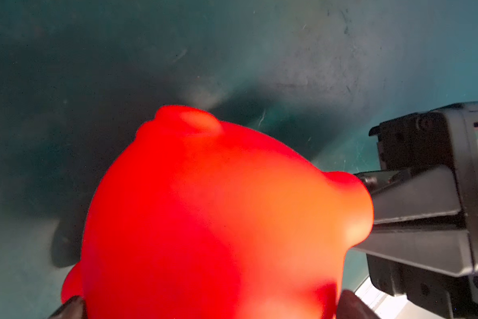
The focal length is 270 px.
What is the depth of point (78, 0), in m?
0.115
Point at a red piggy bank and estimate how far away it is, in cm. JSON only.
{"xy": [221, 232], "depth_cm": 7.9}
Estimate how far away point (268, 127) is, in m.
0.186
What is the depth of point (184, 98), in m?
0.150
